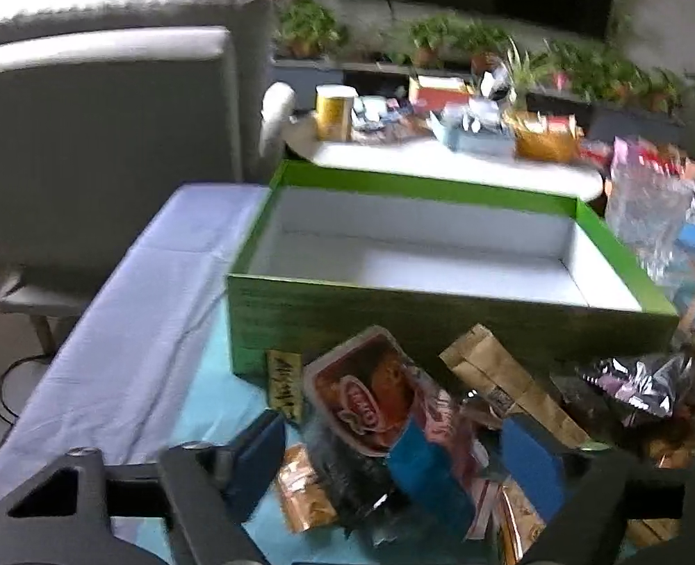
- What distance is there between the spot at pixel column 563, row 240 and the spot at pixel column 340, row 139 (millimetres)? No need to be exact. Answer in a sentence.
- The spot at pixel column 340, row 139 lies at a distance from the spot at pixel column 563, row 240 of about 761mm.
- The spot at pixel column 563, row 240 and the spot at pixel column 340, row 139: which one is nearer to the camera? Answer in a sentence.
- In the depth comparison of the spot at pixel column 563, row 240 and the spot at pixel column 340, row 139, the closer one is the spot at pixel column 563, row 240.
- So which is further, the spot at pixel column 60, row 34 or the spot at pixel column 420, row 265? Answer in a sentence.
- Ranking the spot at pixel column 60, row 34 and the spot at pixel column 420, row 265 by depth, the farther comes out as the spot at pixel column 60, row 34.
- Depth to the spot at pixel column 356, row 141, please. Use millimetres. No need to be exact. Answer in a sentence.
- The distance between the camera and the spot at pixel column 356, row 141 comes out to 1161mm.
